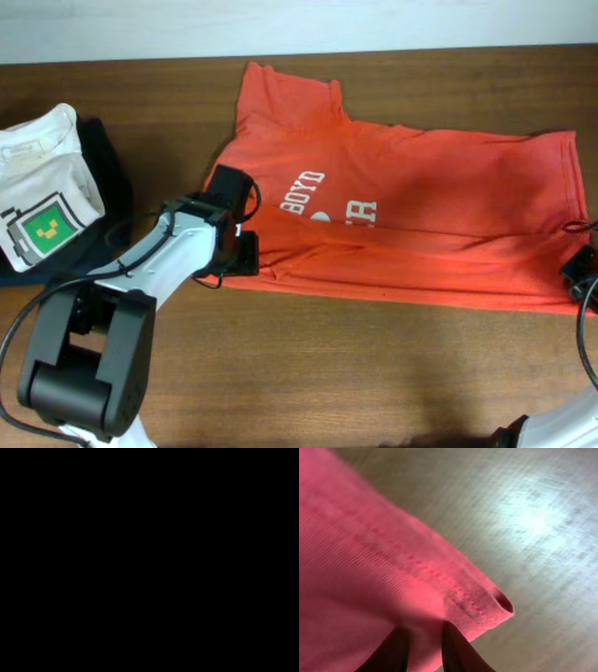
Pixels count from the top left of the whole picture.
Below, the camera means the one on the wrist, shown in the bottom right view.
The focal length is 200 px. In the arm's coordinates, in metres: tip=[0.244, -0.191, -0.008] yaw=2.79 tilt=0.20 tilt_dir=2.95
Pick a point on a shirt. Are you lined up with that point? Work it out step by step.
Shirt: at (321, 560)
Going straight down, the gripper lands at: (423, 631)
Error right in the picture ≈ -0.040 m
Error up in the picture ≈ 0.039 m
Picture right, in the arm's axes = (cos(yaw), sin(yaw)) = (cos(2.79), sin(2.79)) = (-0.939, 0.344)
Picture up, in the arm's axes = (-sin(yaw), cos(yaw)) = (-0.344, -0.939)
Move = error right × picture right + error up × picture up = -0.040 × (-0.939, 0.344) + 0.039 × (-0.344, -0.939) = (0.024, -0.050) m
Target = tip + move = (0.244, -0.191) + (0.024, -0.050) = (0.268, -0.241) m
Distance to move = √(0.024² + (-0.050)²) = 0.055 m
Lined up (within 0.02 m)? 0.055 ≥ 0.02, so no
